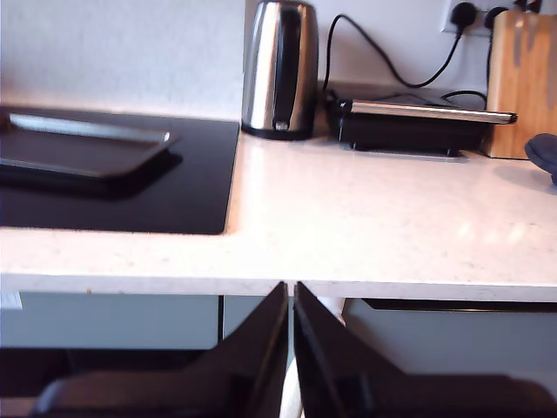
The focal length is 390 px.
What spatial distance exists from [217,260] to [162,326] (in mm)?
87

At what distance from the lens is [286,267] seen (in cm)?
34.5

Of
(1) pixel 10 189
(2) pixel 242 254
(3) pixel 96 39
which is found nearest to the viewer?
(2) pixel 242 254

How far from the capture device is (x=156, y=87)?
0.899 metres

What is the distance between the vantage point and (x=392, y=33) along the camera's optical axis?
2.931 ft

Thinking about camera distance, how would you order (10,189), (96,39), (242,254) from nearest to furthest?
(242,254) < (10,189) < (96,39)

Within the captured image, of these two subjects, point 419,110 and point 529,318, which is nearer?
point 529,318

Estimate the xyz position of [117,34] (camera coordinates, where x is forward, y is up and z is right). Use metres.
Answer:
(0.848, 0.372, -0.353)

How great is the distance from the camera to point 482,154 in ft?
2.573

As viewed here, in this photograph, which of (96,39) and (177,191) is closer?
(177,191)

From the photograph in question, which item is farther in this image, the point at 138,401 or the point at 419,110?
the point at 419,110

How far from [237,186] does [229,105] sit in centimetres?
46.1

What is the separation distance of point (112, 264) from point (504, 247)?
374 mm

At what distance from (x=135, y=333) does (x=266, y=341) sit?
12.78 inches

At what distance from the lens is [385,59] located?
920 millimetres

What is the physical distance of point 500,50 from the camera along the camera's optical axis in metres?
0.733

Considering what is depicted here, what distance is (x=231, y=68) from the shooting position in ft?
2.931

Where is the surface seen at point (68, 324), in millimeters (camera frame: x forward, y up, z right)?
(368, -107, -199)

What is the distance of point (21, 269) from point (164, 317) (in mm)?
121

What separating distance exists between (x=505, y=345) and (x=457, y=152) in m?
0.422

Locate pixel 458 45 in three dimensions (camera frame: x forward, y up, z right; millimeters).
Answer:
(912, 374, 399)

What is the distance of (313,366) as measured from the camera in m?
0.089

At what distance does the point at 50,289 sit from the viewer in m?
0.326
